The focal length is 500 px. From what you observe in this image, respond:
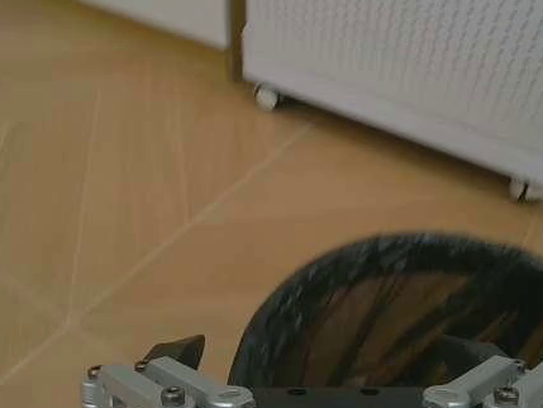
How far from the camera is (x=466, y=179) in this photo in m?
0.777

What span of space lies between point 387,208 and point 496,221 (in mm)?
158

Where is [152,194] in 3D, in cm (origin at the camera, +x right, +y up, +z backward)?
(-17.3, 1.3, -74.0)

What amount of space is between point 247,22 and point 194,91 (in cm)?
18.3

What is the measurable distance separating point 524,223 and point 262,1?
52.1 cm

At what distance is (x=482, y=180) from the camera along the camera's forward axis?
2.542 feet

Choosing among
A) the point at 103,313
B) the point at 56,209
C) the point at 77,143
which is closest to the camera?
the point at 103,313

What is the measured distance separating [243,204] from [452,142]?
0.318 m

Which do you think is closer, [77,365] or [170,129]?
[77,365]

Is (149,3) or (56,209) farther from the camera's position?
(149,3)

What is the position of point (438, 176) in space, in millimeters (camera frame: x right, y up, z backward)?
(265, 43, -779)

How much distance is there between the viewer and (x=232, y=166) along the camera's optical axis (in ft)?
2.603

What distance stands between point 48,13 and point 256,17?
0.655m

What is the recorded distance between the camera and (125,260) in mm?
644

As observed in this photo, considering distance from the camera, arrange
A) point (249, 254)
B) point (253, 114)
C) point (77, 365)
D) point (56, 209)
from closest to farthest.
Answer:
point (77, 365)
point (249, 254)
point (56, 209)
point (253, 114)

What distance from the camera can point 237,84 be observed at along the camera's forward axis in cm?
98.5

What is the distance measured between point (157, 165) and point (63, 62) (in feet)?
1.345

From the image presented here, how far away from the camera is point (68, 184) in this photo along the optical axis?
755mm

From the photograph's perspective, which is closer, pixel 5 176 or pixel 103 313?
pixel 103 313

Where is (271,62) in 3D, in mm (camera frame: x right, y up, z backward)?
(1, 236, -850)

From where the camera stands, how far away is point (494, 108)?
0.659 meters

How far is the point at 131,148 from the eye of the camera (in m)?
0.823

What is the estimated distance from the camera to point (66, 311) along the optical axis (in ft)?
1.920
